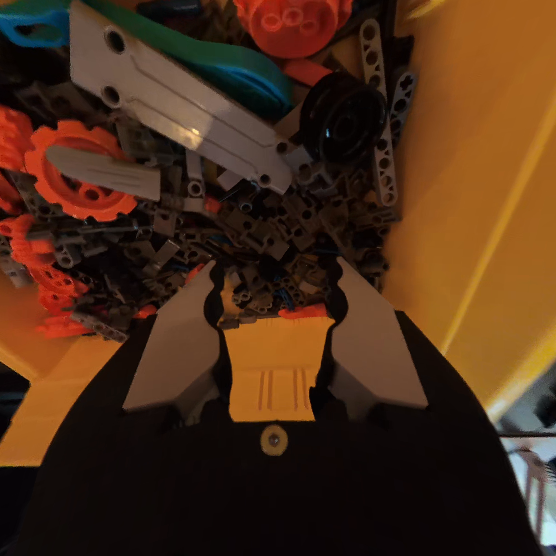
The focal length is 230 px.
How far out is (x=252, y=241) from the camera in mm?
132

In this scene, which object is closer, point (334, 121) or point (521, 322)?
point (521, 322)

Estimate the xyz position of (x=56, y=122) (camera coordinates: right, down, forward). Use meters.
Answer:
(-0.096, -0.067, 0.101)

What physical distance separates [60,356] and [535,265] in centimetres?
29.6

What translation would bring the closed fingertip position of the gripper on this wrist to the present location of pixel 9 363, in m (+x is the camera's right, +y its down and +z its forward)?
(-0.196, 0.076, 0.019)

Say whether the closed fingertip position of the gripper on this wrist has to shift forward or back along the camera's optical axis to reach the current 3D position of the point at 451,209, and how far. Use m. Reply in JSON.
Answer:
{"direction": "back", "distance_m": 0.067}

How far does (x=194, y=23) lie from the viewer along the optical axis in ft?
0.300

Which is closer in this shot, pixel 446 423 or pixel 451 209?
pixel 446 423

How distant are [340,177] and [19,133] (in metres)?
0.141

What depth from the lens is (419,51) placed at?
0.091m

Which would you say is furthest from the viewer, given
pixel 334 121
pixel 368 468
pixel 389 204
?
pixel 389 204

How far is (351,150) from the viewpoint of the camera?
0.340ft

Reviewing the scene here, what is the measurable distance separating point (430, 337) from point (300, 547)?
10.4cm

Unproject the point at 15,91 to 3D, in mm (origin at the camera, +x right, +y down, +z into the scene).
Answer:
(-102, -73, 91)

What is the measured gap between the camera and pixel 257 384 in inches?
6.39

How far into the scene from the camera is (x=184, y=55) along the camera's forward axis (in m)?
0.085

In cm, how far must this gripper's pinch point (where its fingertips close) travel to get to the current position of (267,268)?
0.9

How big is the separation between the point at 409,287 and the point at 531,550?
3.90 inches

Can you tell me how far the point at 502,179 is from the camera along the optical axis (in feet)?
0.217

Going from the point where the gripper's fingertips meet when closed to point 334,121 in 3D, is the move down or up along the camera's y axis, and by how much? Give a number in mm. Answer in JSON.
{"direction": "up", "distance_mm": 49}

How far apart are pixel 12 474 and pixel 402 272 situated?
2.119ft

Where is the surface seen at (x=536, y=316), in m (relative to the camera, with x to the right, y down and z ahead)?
(0.069, 0.010, 0.063)

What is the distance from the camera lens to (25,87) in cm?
9.1

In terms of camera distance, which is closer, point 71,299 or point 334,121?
point 334,121

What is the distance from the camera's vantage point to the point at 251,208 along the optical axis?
13.7 centimetres

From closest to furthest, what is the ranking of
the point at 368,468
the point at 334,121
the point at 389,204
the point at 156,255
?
1. the point at 368,468
2. the point at 334,121
3. the point at 389,204
4. the point at 156,255
